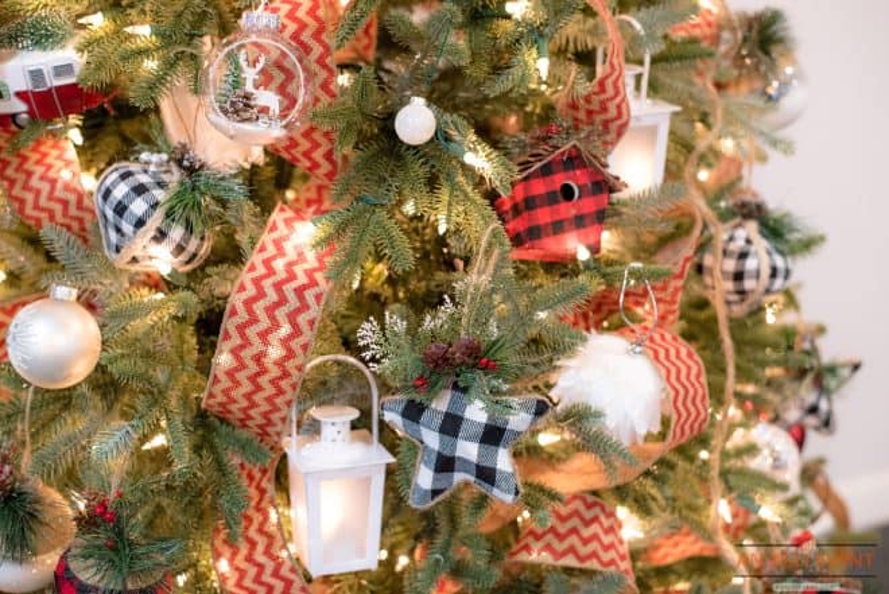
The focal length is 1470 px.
The white lantern ornament seen at (338, 486) — how long is it?
roughly 0.163 metres
Hey, how wide's the red plaid birdhouse ornament seen at (558, 206)?
roughly 0.100 metres
Estimate the distance that separates the white lantern ornament seen at (338, 486) and the red plaid birdhouse ornament seen at (558, 206).
roughly 0.275 metres
How much is the width of the white lantern ornament seen at (338, 486)?
roughly 0.069 metres
